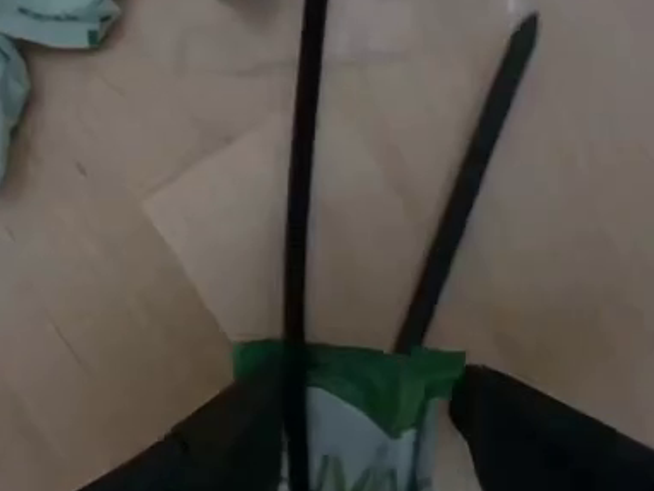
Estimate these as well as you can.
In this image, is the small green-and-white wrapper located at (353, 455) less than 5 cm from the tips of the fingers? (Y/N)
Y

